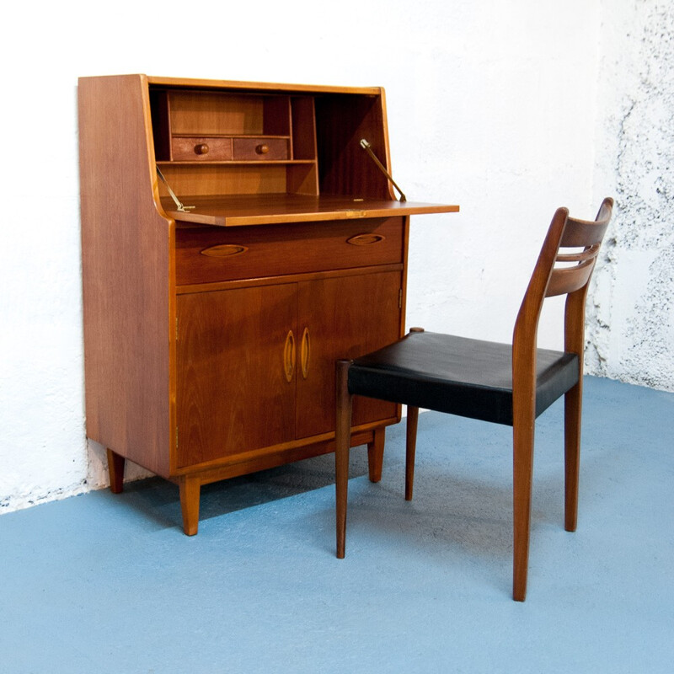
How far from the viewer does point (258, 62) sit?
118 inches

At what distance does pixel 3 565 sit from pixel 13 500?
1.21 feet

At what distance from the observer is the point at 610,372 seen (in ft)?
14.3

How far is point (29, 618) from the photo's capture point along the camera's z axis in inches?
81.7

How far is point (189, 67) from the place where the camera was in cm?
282

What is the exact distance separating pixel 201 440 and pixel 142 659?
2.19 feet

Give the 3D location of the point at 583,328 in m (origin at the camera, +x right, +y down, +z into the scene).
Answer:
(0.67, -0.02, 2.55)

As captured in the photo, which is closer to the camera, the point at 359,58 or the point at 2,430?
the point at 2,430

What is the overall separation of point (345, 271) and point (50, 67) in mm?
984

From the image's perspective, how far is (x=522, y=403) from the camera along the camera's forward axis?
2162mm

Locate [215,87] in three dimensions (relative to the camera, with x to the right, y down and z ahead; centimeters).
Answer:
(-32, -66, 247)

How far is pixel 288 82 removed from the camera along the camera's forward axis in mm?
3086

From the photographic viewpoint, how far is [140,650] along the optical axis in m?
1.96

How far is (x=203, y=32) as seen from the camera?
2836 millimetres

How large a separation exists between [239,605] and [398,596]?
377 millimetres

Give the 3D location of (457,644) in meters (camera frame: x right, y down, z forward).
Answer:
(0.26, 0.67, 2.03)

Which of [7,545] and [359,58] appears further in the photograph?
[359,58]

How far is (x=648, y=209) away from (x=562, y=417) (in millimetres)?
1089

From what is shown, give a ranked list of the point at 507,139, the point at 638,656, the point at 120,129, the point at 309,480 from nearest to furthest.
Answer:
the point at 638,656 < the point at 120,129 < the point at 309,480 < the point at 507,139

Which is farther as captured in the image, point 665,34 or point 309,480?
point 665,34

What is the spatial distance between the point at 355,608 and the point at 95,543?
745 millimetres

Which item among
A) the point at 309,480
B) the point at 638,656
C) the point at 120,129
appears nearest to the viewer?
the point at 638,656

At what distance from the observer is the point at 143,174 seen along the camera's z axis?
2.36 metres
